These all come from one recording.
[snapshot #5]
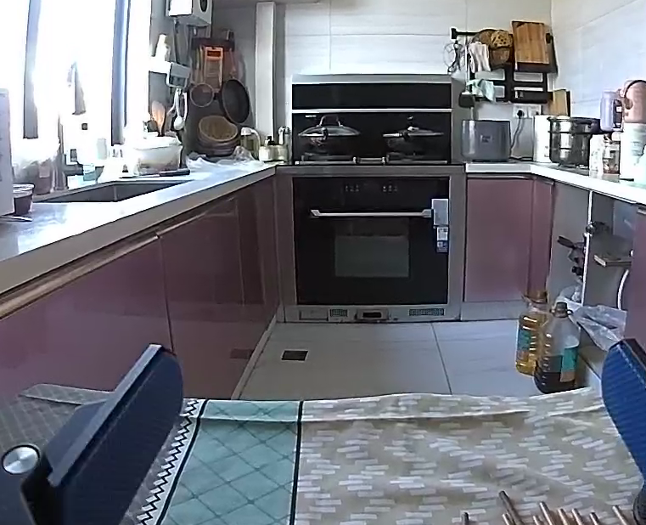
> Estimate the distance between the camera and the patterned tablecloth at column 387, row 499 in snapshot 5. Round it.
The range from the camera to the patterned tablecloth at column 387, row 499 in snapshot 5 is 0.3 meters.
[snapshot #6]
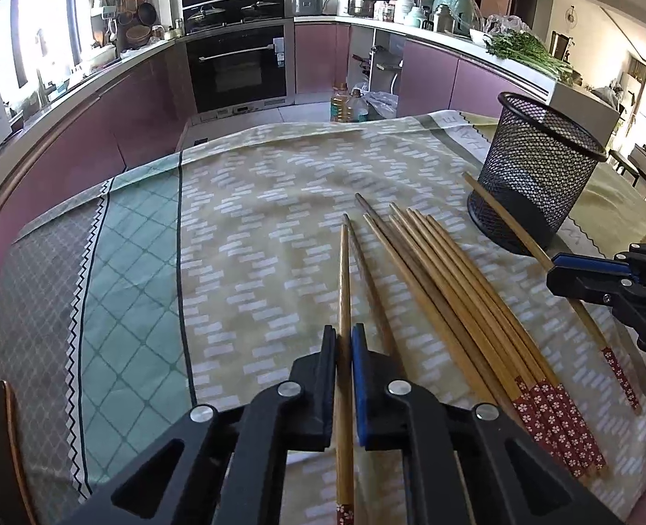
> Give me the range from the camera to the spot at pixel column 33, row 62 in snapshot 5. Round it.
The spot at pixel column 33, row 62 in snapshot 5 appears at a camera distance of 1.5 meters.
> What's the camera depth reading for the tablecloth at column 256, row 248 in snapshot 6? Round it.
Judging by eye, the tablecloth at column 256, row 248 in snapshot 6 is 0.2 meters from the camera.
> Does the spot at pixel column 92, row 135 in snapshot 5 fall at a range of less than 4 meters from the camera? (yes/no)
Yes
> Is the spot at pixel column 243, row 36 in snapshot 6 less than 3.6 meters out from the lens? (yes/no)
Yes
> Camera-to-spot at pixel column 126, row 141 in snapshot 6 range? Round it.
The spot at pixel column 126, row 141 in snapshot 6 lies at roughly 0.8 meters from the camera.
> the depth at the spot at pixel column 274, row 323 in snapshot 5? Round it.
The spot at pixel column 274, row 323 in snapshot 5 sits 2.6 meters from the camera.
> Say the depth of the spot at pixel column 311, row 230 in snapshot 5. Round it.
From the lens, the spot at pixel column 311, row 230 in snapshot 5 is about 2.5 meters away.
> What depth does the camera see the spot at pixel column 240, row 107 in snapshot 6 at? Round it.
The depth of the spot at pixel column 240, row 107 in snapshot 6 is 2.0 meters.
